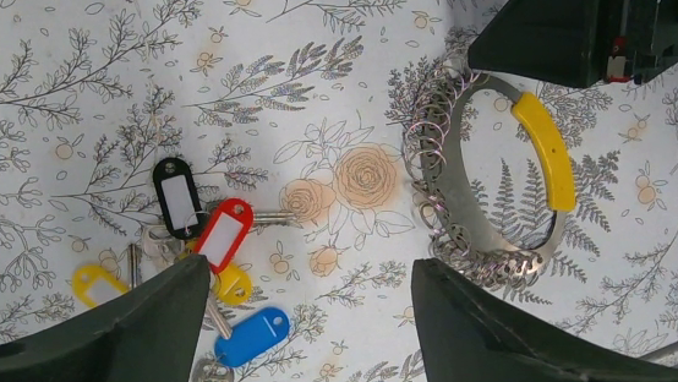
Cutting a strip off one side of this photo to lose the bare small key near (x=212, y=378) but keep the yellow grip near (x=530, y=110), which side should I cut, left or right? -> left
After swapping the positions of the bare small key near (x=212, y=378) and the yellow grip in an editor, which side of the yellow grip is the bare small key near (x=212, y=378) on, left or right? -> right
